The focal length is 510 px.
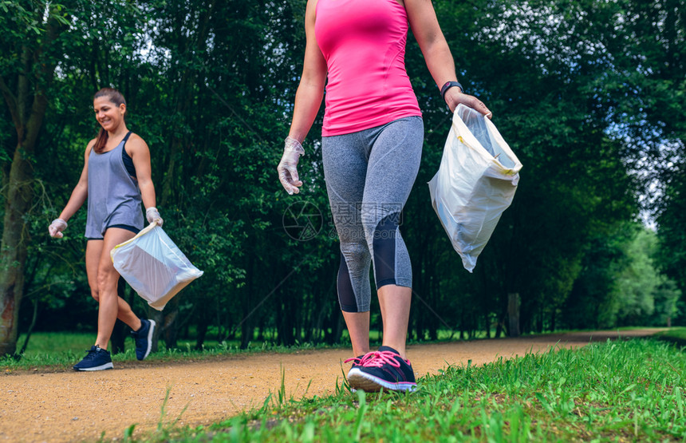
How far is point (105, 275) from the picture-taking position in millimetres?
4320

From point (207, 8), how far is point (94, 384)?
6.87 m

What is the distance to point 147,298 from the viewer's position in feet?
14.1

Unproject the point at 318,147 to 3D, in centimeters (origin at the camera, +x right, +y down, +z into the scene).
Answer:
(-44, -134, 927)

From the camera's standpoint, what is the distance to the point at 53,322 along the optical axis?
3078 centimetres

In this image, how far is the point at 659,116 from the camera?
444 inches

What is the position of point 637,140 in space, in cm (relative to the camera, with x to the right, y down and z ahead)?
(739, -202, 1290)

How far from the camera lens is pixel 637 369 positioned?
3.39m

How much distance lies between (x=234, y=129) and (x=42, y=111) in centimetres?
284

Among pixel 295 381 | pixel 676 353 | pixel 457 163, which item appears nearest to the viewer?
pixel 457 163

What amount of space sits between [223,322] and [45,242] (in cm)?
1390

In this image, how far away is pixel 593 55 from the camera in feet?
36.9

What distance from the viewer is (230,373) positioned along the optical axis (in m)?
4.13

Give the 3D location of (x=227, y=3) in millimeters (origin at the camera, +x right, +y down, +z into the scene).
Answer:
(-1913, -3614, 8539)

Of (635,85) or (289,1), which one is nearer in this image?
(289,1)

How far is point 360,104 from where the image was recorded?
266cm

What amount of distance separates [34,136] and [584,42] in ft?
35.9

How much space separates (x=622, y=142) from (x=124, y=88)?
11.8 metres

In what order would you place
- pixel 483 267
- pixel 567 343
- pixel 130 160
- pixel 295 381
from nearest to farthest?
pixel 295 381 < pixel 130 160 < pixel 567 343 < pixel 483 267

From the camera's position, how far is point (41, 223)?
7.53 metres

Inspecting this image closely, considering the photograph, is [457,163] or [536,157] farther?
[536,157]

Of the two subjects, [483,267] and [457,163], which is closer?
[457,163]

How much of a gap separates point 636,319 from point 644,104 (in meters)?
42.5
